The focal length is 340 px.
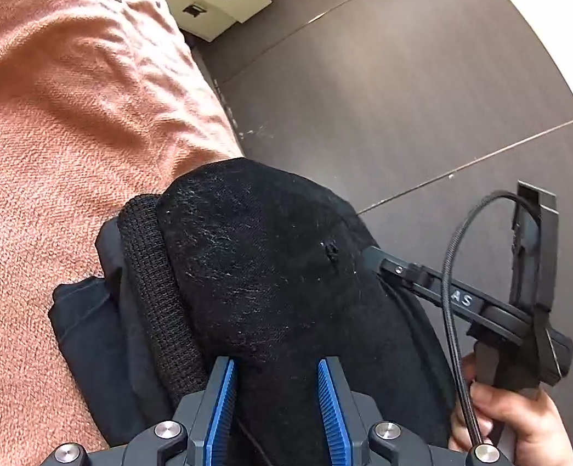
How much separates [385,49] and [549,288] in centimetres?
104.7

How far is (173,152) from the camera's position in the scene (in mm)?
226

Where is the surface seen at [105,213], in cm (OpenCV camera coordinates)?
(-9.7, -1.3, 16.3)

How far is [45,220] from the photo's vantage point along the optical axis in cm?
13.1

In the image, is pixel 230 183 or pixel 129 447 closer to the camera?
pixel 129 447

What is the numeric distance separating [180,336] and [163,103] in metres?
0.184

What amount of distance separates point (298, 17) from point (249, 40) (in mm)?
207

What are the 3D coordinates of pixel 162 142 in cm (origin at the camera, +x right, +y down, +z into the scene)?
(-8.5, -6.4, 21.7)

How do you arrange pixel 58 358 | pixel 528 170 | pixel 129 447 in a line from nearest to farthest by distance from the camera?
pixel 129 447 → pixel 58 358 → pixel 528 170

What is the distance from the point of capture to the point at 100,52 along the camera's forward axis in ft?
0.584

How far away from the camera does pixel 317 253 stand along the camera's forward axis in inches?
5.77

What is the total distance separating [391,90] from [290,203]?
100.0 cm

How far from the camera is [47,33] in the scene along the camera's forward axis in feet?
0.454

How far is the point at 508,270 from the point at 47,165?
1.102 m

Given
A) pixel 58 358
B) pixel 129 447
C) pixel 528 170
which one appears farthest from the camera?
pixel 528 170

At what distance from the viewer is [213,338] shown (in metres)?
0.112

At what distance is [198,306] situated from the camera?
0.115 meters

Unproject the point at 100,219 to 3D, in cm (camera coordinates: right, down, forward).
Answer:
(-9.8, -0.9, 15.9)

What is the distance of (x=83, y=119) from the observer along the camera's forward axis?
167 mm

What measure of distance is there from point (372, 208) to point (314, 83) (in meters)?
0.474

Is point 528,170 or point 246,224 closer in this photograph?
point 246,224

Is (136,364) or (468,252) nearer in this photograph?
(136,364)

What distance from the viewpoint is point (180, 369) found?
107mm
